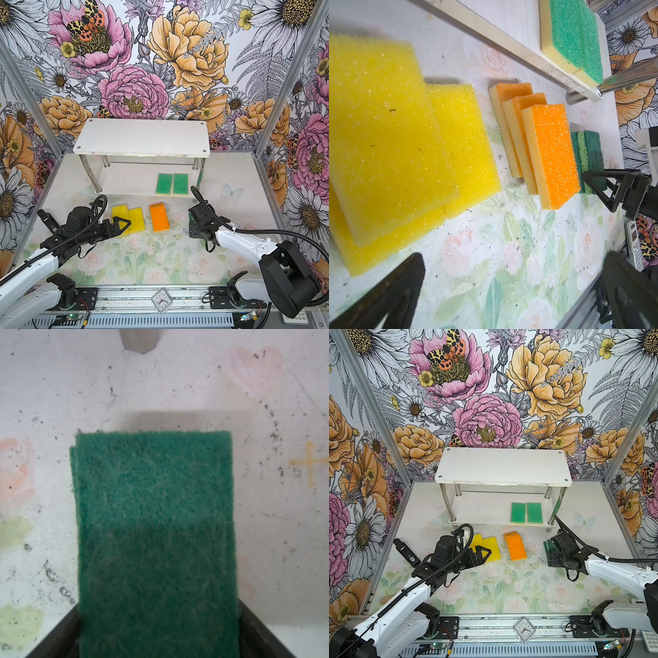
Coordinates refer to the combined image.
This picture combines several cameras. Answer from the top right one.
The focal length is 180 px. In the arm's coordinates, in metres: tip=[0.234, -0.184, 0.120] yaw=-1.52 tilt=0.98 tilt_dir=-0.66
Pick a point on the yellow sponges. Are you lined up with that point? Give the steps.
Yellow sponges: at (373, 136)
Spot straight below the gripper: (429, 237)
Error right in the picture ~ -0.058 m
Error up in the picture ~ 0.066 m
Picture right, in the arm's axes = (cos(yaw), sin(yaw)) = (cos(-1.52), sin(-1.52)) = (0.051, -0.999)
Picture up, in the arm's axes = (-sin(yaw), cos(yaw)) = (0.999, 0.051)
Move = error right * picture right + error up * picture up = -0.058 * (0.051, -0.999) + 0.066 * (0.999, 0.051) = (0.063, 0.061) m
Target = tip + move = (0.234, -0.184) + (0.063, 0.061) = (0.297, -0.123) m
Distance to move = sqrt(0.063**2 + 0.061**2) = 0.088 m
Lined up (within 0.02 m)? 0.088 >= 0.02, so no
